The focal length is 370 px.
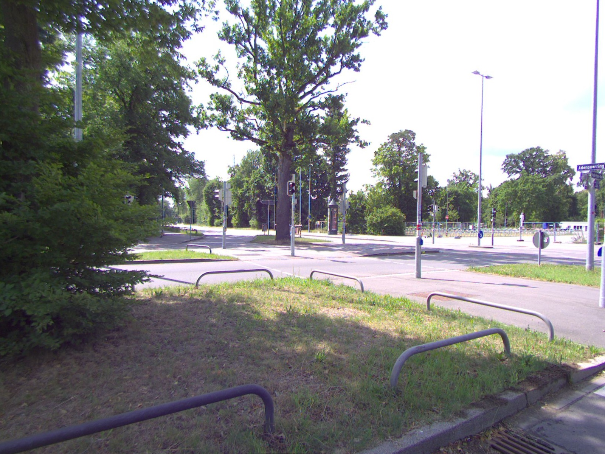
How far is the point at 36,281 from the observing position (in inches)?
129

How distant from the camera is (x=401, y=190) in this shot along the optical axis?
7981cm

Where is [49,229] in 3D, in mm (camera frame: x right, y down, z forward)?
(-2410, 20, 3446)

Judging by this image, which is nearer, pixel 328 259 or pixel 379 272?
pixel 379 272

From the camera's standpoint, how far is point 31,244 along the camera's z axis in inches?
137

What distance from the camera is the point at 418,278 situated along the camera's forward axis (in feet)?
33.7

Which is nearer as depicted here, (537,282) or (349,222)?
(537,282)

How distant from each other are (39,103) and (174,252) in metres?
10.7

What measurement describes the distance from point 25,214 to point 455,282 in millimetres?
8848

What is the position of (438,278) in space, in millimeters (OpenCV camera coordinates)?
(3636, 1323, 10115)

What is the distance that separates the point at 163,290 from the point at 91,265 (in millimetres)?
3068

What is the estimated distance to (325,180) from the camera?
7516 centimetres

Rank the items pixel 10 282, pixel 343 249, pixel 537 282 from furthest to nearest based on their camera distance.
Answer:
pixel 343 249
pixel 537 282
pixel 10 282

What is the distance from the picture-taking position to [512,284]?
30.2 feet

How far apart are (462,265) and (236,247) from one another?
401 inches

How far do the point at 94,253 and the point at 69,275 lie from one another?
317mm

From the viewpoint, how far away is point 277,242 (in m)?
23.3

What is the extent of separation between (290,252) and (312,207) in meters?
58.9

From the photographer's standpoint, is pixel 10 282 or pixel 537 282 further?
pixel 537 282

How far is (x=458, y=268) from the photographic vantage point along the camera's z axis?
12558 millimetres

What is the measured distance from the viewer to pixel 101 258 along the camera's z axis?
3785 mm

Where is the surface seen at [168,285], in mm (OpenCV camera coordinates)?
(-2789, 1179, 7648)

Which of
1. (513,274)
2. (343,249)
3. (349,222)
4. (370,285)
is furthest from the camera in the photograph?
(349,222)
